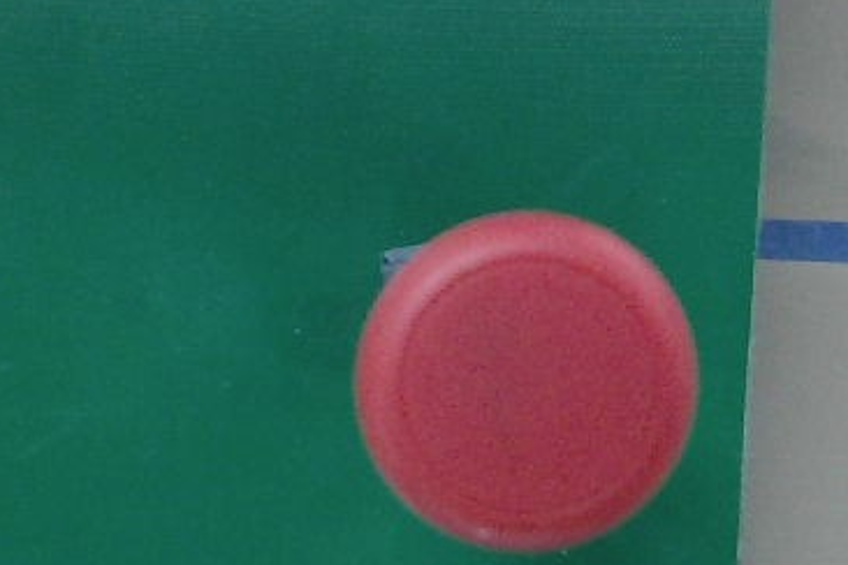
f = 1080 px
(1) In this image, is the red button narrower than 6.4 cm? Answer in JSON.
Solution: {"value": true}
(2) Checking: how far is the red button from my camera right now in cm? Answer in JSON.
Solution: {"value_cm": 15.0}
